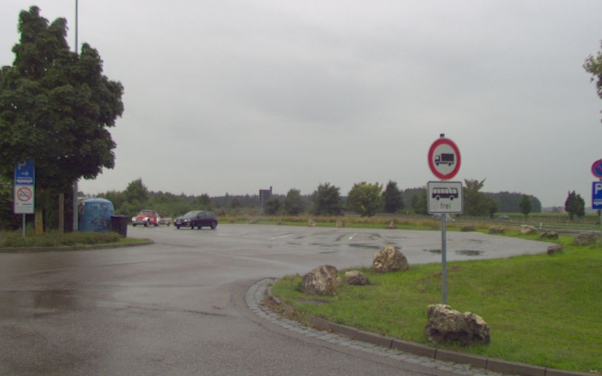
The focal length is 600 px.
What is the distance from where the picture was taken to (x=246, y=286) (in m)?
10.7

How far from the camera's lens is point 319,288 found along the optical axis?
31.7 ft

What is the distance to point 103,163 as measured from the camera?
63.6 ft

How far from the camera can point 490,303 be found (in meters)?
9.71

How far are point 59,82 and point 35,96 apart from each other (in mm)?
890

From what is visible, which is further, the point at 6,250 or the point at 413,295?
the point at 6,250

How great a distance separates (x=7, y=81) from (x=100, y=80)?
9.94 feet

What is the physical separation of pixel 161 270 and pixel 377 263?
15.7 feet

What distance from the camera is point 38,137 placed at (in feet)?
60.8

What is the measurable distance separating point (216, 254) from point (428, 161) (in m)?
11.1

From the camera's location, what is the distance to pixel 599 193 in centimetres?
2026

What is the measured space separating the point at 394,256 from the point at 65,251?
11.0m

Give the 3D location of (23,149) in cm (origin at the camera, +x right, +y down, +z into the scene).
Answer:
(-884, -120, 1839)

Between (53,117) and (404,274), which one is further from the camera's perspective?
(53,117)

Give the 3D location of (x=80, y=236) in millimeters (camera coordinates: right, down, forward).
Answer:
(-7973, 1701, 21014)

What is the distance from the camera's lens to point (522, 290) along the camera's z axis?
35.7 ft

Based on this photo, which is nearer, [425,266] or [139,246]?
[425,266]

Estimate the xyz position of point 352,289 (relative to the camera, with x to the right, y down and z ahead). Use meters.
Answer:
(0.87, 1.74, 10.63)

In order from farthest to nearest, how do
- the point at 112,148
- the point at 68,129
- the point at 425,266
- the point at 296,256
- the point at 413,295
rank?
the point at 112,148, the point at 68,129, the point at 296,256, the point at 425,266, the point at 413,295

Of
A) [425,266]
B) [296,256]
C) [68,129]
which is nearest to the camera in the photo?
[425,266]

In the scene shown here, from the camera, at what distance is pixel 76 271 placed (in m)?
13.3

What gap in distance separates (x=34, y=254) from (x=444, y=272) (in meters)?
12.4

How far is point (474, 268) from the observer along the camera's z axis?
43.6ft
